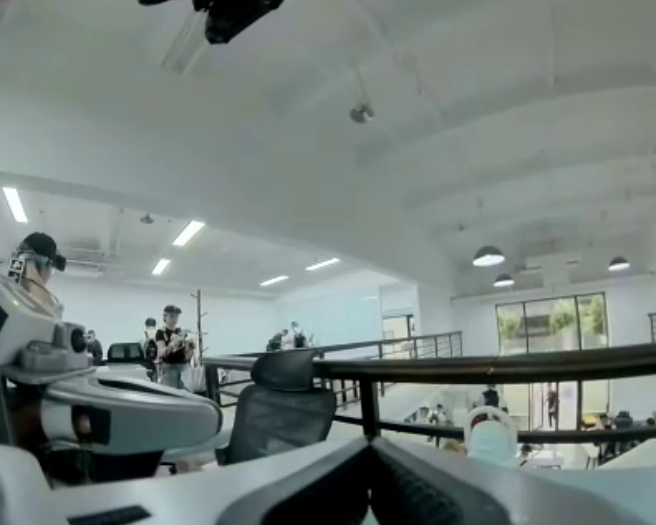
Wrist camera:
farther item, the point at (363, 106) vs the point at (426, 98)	the point at (426, 98)
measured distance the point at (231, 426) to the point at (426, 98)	3.42 meters
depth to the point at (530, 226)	4.15 meters
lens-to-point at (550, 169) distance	2.96 meters
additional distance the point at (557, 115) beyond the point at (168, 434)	2.11 meters
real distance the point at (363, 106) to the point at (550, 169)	3.18 meters
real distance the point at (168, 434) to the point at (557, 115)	4.06 meters
